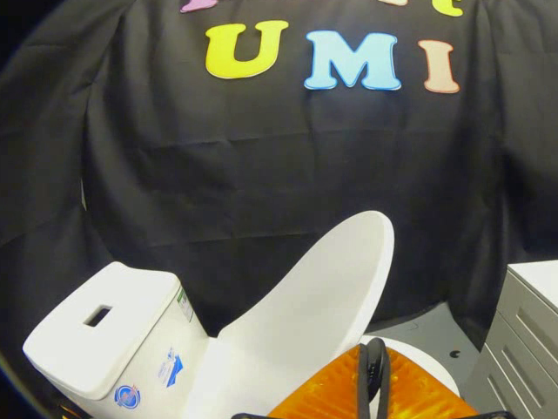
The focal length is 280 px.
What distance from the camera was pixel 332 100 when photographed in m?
0.978

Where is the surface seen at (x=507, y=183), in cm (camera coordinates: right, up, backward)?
(92.6, 14.9, -90.4)

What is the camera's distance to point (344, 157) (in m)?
1.004

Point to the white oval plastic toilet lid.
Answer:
(309, 314)

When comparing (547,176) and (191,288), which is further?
(191,288)

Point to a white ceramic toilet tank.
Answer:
[113, 331]

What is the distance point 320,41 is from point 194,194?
820mm

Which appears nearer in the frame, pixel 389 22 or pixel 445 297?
pixel 389 22

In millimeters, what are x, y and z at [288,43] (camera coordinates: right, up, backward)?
(-31, 750, -962)

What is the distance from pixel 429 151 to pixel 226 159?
2.557ft

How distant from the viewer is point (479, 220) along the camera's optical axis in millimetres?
1021

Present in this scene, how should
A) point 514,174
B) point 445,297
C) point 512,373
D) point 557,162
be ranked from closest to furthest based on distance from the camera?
point 512,373, point 557,162, point 514,174, point 445,297

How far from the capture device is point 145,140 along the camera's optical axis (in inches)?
39.45

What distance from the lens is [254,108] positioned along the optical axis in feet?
3.265

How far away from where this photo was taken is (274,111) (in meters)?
0.994

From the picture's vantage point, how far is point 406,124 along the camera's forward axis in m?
0.977

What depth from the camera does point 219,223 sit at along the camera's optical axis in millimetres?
1051

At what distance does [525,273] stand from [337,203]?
2.342 ft

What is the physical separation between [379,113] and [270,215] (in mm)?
592
